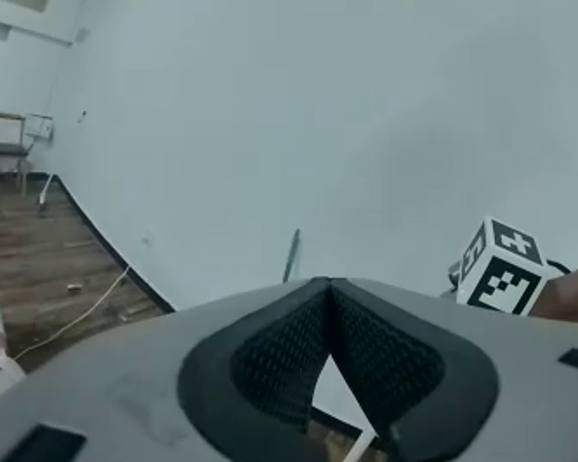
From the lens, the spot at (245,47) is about 894 millimeters away.
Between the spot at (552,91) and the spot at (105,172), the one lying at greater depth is the spot at (105,172).
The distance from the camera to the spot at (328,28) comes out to 712 millimeters.
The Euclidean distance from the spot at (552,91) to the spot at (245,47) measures 1104 millimeters.
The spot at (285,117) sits 863 millimeters from the camera.
